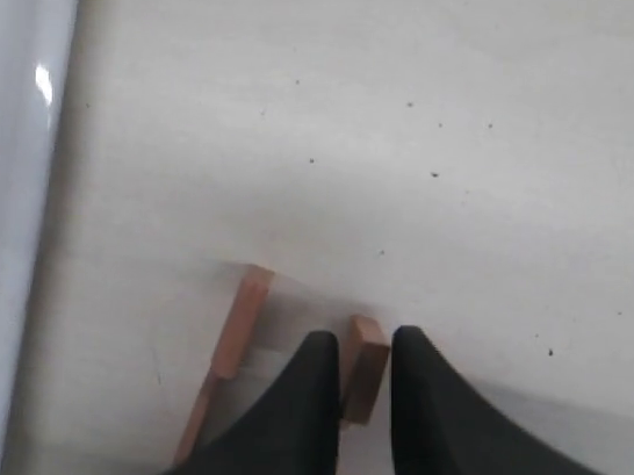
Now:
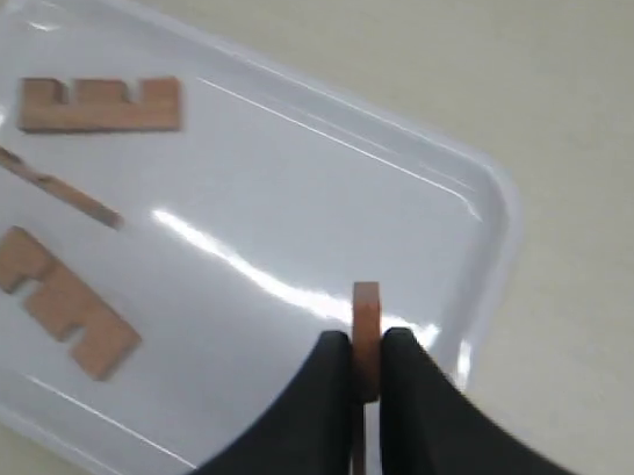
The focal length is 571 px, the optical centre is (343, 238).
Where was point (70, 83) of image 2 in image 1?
out of view
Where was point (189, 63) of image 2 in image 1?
out of view
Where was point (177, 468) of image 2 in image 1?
out of view
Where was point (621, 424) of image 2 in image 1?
[336, 199]
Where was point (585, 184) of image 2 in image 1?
out of view
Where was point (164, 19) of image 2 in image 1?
out of view
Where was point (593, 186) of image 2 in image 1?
out of view
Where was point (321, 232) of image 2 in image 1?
out of view
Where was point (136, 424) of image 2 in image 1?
out of view
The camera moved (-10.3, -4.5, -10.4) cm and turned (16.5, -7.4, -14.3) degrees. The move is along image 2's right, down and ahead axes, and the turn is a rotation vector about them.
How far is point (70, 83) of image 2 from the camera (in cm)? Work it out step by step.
In image 1: out of view, so can't triangulate
Depth ≈ 27.4 cm
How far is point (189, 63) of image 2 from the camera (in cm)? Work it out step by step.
In image 1: out of view, so can't triangulate
Depth ≈ 27.5 cm
